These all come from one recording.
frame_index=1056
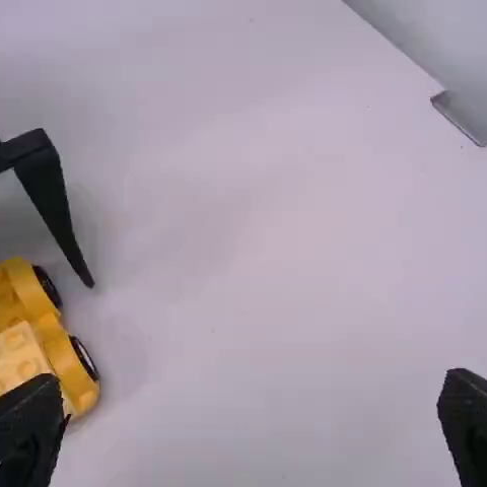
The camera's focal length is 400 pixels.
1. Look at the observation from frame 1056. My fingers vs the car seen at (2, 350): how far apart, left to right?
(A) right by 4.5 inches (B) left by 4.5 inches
B
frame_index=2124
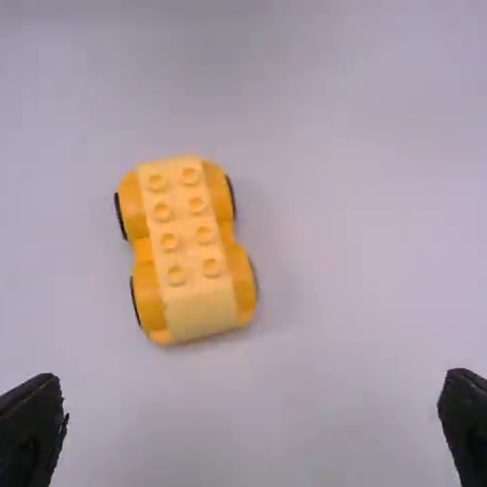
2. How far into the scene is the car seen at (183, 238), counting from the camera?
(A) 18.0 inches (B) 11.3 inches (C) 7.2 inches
C
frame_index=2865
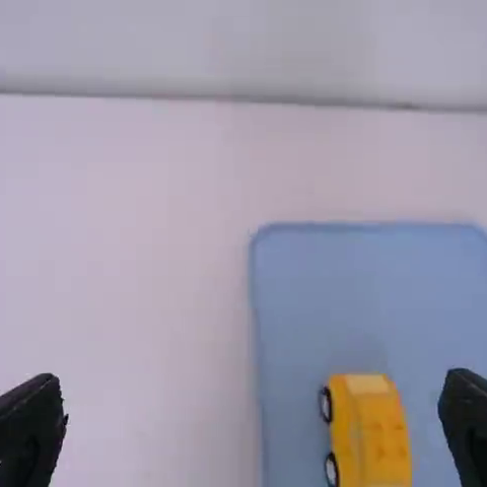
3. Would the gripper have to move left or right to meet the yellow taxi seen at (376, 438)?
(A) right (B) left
A
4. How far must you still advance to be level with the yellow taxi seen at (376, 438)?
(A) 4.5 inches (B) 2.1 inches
A
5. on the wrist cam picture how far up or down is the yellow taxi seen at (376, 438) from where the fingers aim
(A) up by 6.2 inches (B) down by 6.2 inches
B
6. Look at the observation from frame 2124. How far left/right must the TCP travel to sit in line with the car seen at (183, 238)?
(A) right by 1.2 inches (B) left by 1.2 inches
B
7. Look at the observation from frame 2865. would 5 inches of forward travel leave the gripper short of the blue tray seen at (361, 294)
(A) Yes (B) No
A
